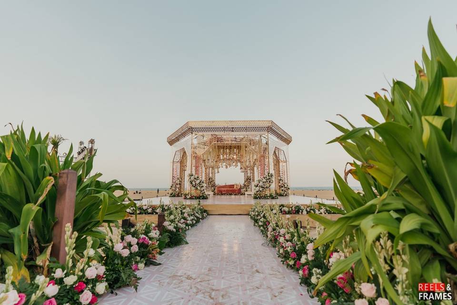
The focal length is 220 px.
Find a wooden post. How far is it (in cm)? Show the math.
Pixel: (63, 211)
Edge pixels: (57, 260), (69, 169)
Apparent size = √((69 − 57)² + (260 − 169)²) = 92 px
True size ≈ 115.2 cm
Depth = focal length × true size ÷ apparent size = 220 × 115.2 ÷ 92 = 275.5 cm
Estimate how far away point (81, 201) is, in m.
2.901
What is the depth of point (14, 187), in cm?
272.3
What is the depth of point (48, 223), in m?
2.801
